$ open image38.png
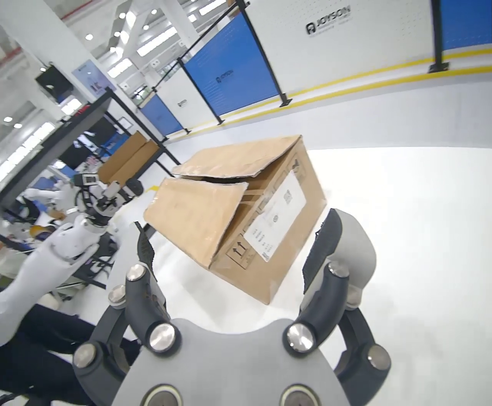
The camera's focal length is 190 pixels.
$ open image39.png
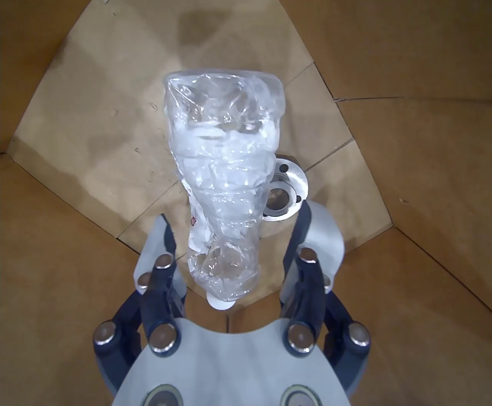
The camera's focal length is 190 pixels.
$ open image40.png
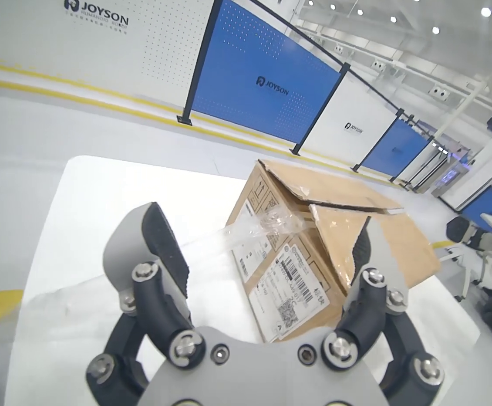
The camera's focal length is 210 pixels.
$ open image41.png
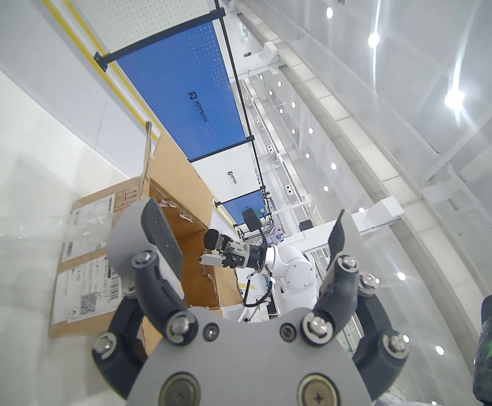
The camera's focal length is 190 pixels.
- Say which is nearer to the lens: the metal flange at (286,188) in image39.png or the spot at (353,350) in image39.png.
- Looks like the spot at (353,350) in image39.png.
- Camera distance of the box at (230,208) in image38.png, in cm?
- That's 24.5 cm.
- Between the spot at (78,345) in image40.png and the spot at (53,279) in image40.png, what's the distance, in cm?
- That's roughly 8.4 cm.
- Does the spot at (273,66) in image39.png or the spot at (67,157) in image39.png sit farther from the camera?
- the spot at (67,157) in image39.png
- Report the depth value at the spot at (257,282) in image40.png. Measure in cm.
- Maybe 30.1 cm.
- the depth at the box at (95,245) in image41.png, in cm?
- About 29.4 cm from the camera.
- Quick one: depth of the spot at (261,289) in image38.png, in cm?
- Estimated at 30.4 cm.
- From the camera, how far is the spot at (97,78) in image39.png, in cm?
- I'd estimate 11.7 cm.
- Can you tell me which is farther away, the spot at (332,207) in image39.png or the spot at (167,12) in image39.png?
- The spot at (332,207) in image39.png.
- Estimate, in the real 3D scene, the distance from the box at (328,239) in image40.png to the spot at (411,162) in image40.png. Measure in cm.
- About 455.3 cm.
